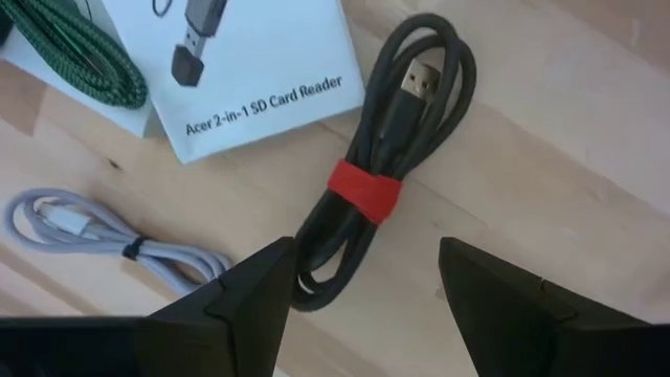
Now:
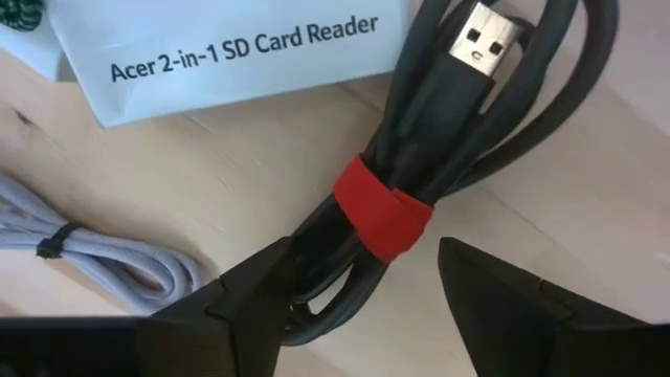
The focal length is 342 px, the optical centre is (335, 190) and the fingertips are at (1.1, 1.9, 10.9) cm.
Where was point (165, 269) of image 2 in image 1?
[208, 265]
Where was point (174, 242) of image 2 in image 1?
[214, 246]
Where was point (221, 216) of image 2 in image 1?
[247, 223]
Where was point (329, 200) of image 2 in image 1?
[326, 194]
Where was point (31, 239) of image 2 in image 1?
[118, 246]
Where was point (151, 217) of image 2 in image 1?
[199, 228]
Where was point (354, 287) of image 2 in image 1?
[352, 254]
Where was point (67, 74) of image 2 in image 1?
[150, 133]
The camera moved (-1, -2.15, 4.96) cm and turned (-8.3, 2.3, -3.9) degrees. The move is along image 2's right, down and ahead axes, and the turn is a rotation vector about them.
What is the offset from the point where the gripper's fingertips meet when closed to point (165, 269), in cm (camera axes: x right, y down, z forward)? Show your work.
In image 1: (208, 265)
Lens distortion: small
With the camera's turn undone = (208, 265) rotated by (8.3, -2.3, 3.9) degrees = (192, 206)
Parallax in y = 206 - 269 = -63 px
Pixels from centre = 206 - 190 = 16 px
Depth = (focal length · move down - pixels from centre · move ahead) / parallax = (342 · (-2.15) - 16 · 4.96) / (-63) = (-735.3 - 79.36) / (-63) = -814.66 / (-63) = 12.9 cm
Right of the camera = (x - centre x) · depth / focal length = (165 - 335) · 12.9 / 342 = -6.4 cm
Down from the camera = (y - centre y) · depth / focal length = (269 - 190) · 12.9 / 342 = 3.0 cm
From the fingertips = (right, down, depth) - fingertips = (-6.4, 3.0, 12.9) - (1.1, 1.9, 10.9) = (-7.5, 1.1, 2.0) cm
Between the fingers? no
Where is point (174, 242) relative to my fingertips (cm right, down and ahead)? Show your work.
In image 1: (214, 246)
Lens distortion: small
With the camera's turn undone = (214, 246) rotated by (8.3, -2.3, 3.9) degrees = (198, 188)
Parallax in y = 188 - 242 = -54 px
Pixels from centre = 188 - 190 = -2 px
Depth = (focal length · move down - pixels from centre · move ahead) / parallax = (342 · (-2.15) - (-2) · 4.96) / (-54) = (-735.3 - (-9.92)) / (-54) = -725.38 / (-54) = 13.4 cm
Right of the camera = (x - centre x) · depth / focal length = (174 - 335) · 13.4 / 342 = -6.3 cm
Down from the camera = (y - centre y) · depth / focal length = (242 - 190) · 13.4 / 342 = 2.0 cm
From the fingertips = (right, down, depth) - fingertips = (-6.3, 2.0, 13.4) - (1.1, 1.9, 10.9) = (-7.4, 0.1, 2.5) cm
Between the fingers? no
